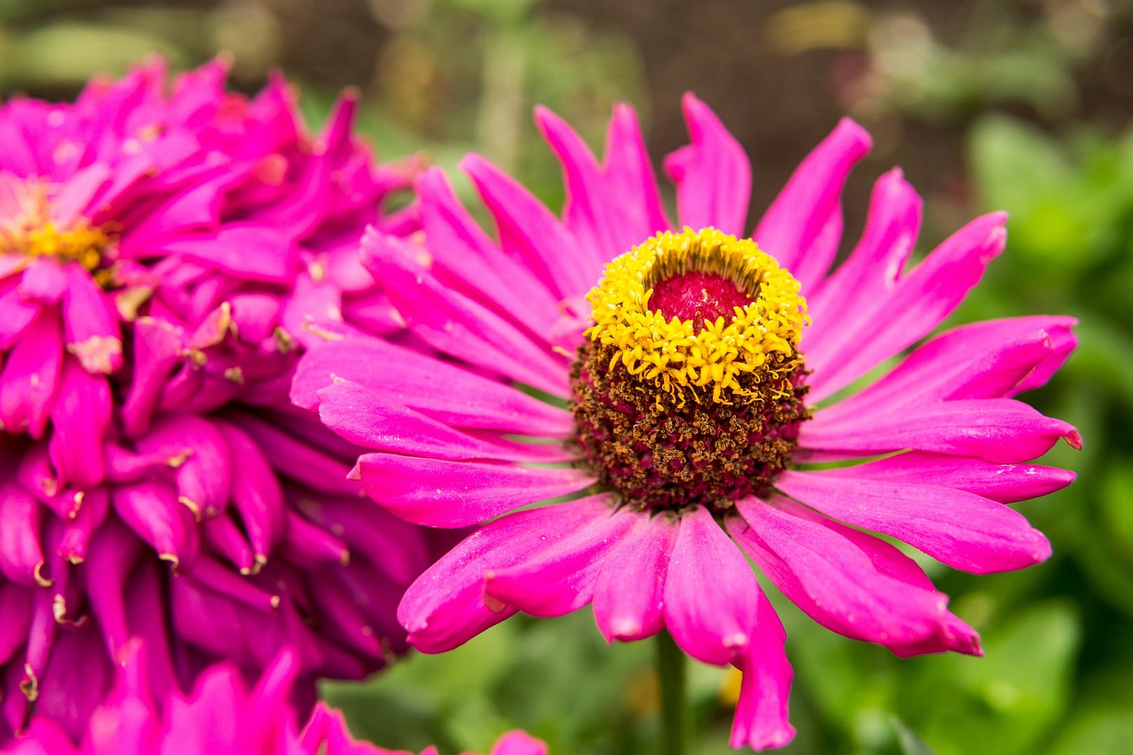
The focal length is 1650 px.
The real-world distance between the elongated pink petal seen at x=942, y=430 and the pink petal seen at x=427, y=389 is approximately 4.8 cm.
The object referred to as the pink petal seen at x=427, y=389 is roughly 2.7 cm long.
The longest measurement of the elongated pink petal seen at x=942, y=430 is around 2.5 cm.
